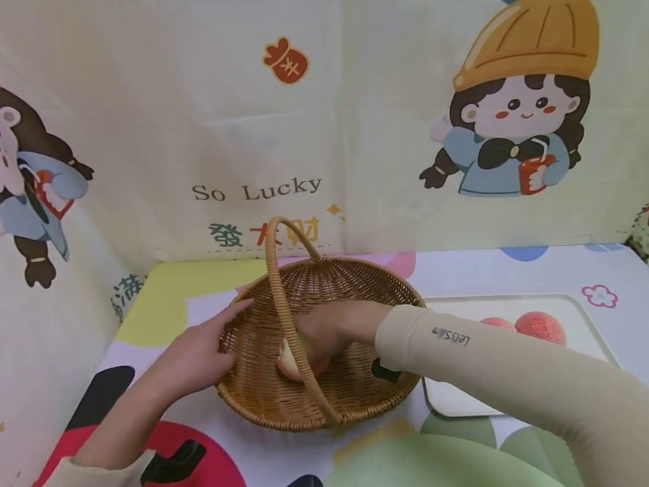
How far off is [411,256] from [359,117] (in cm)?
32.8

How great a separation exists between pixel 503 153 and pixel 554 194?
6.26 inches

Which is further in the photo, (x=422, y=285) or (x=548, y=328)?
(x=422, y=285)

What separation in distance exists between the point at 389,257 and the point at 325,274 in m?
0.200

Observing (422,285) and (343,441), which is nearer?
(343,441)

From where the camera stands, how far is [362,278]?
575 millimetres

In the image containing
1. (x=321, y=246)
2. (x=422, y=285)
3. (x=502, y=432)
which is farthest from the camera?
(x=321, y=246)

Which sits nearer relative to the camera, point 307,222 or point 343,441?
point 343,441

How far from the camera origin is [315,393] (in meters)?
0.321

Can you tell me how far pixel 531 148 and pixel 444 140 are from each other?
14.9cm

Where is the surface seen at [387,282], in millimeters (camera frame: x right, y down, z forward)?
(100, 69, 547)

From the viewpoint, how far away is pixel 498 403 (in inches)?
10.92

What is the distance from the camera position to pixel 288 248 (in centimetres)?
70.5

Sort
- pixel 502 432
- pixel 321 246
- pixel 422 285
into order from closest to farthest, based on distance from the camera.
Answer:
pixel 502 432, pixel 422 285, pixel 321 246

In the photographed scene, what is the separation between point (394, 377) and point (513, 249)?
1.492 feet

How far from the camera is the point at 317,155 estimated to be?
1.889 feet

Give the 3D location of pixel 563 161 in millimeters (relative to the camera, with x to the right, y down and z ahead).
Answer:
(417, -159, 563)

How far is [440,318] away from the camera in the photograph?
0.329 m

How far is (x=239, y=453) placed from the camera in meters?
0.476

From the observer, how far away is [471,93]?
501 millimetres

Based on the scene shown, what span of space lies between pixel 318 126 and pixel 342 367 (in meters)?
0.413

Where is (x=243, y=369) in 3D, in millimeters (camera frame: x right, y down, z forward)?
(-109, 194, 510)

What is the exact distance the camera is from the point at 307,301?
591mm
